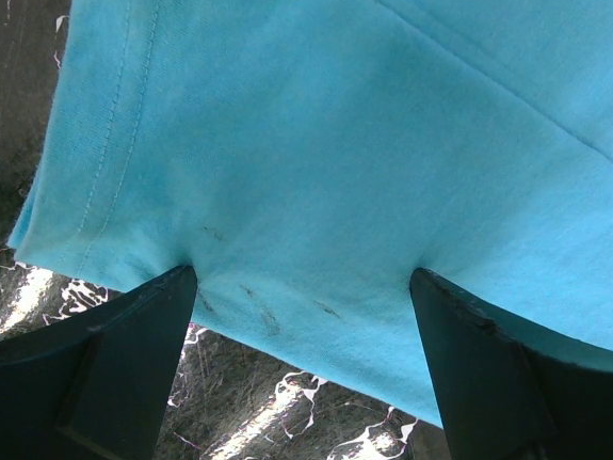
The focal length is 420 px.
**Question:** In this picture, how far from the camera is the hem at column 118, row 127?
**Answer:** About 4.9 inches.

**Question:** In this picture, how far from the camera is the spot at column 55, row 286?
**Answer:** About 6.1 inches.

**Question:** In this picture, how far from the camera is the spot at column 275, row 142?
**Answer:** About 5.0 inches.

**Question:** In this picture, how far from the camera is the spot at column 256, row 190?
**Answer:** About 5.2 inches.

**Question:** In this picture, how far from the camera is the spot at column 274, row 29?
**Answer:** About 4.4 inches.

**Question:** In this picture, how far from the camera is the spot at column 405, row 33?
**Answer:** About 4.4 inches.

